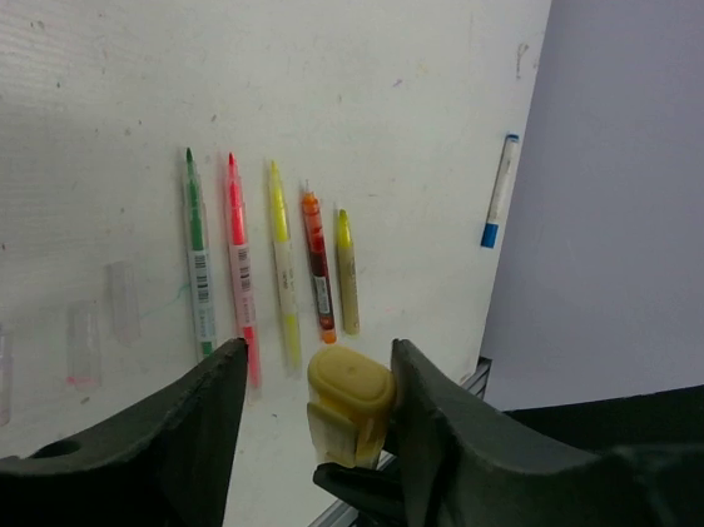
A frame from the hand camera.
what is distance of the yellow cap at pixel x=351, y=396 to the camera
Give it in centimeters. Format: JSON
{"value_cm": 13.0}
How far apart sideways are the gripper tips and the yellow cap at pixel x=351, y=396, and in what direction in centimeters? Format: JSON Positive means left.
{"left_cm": -0.8}
